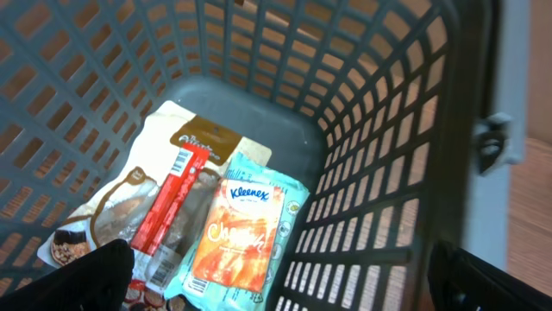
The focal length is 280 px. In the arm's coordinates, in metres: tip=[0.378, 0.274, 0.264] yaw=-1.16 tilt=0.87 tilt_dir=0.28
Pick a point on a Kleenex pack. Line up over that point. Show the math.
Kleenex pack: pixel (246, 238)
Going straight down, the gripper lands at: (250, 265)
Error right in the image ≈ -0.004 m
Error up in the image ≈ 0.018 m
Image right, in the arm's axes = (cos(yaw), sin(yaw)) = (cos(-1.16), sin(-1.16)) = (0.399, -0.917)
Image up, in the arm's axes = (-sin(yaw), cos(yaw)) = (0.917, 0.399)
Move = error right × image right + error up × image up = -0.004 × (0.399, -0.917) + 0.018 × (0.917, 0.399) = (0.015, 0.011) m
New position = tip + move = (0.378, 0.274) + (0.015, 0.011) = (0.393, 0.285) m
Distance to move = √(0.015² + 0.011²) = 0.019 m
Lined up to begin with (within 0.02 m)? 0.019 < 0.02, so yes
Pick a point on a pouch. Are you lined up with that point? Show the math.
Pouch: pixel (203, 137)
Going straight down, the gripper lands at: (250, 265)
Error right in the image ≈ -0.058 m
Error up in the image ≈ 0.150 m
Image right, in the arm's axes = (cos(yaw), sin(yaw)) = (cos(-1.16), sin(-1.16)) = (0.399, -0.917)
Image up, in the arm's axes = (-sin(yaw), cos(yaw)) = (0.917, 0.399)
Move = error right × image right + error up × image up = -0.058 × (0.399, -0.917) + 0.150 × (0.917, 0.399) = (0.114, 0.113) m
New position = tip + move = (0.378, 0.274) + (0.114, 0.113) = (0.492, 0.387) m
Distance to move = √(0.114² + 0.113²) = 0.161 m
Lined up (within 0.02 m)? 0.161 ≥ 0.02, so no
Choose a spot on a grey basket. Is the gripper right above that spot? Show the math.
Grey basket: pixel (379, 199)
Going straight down, the gripper lands at: (250, 265)
Error right in the image ≈ 0.082 m
Error up in the image ≈ 0.042 m
Image right, in the arm's axes = (cos(yaw), sin(yaw)) = (cos(-1.16), sin(-1.16)) = (0.399, -0.917)
Image up, in the arm's axes = (-sin(yaw), cos(yaw)) = (0.917, 0.399)
Move = error right × image right + error up × image up = 0.082 × (0.399, -0.917) + 0.042 × (0.917, 0.399) = (0.071, -0.058) m
New position = tip + move = (0.378, 0.274) + (0.071, -0.058) = (0.449, 0.216) m
Distance to move = √(0.071² + (-0.058)²) = 0.092 m
Lined up (within 0.02 m)? 0.092 ≥ 0.02, so no
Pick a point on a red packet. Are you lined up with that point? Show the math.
Red packet: pixel (171, 203)
Going straight down, the gripper lands at: (250, 265)
Error right in the image ≈ -0.079 m
Error up in the image ≈ 0.062 m
Image right, in the arm's axes = (cos(yaw), sin(yaw)) = (cos(-1.16), sin(-1.16)) = (0.399, -0.917)
Image up, in the arm's axes = (-sin(yaw), cos(yaw)) = (0.917, 0.399)
Move = error right × image right + error up × image up = -0.079 × (0.399, -0.917) + 0.062 × (0.917, 0.399) = (0.025, 0.097) m
New position = tip + move = (0.378, 0.274) + (0.025, 0.097) = (0.403, 0.371) m
Distance to move = √(0.025² + 0.097²) = 0.100 m
Lined up (within 0.02 m)? 0.100 ≥ 0.02, so no
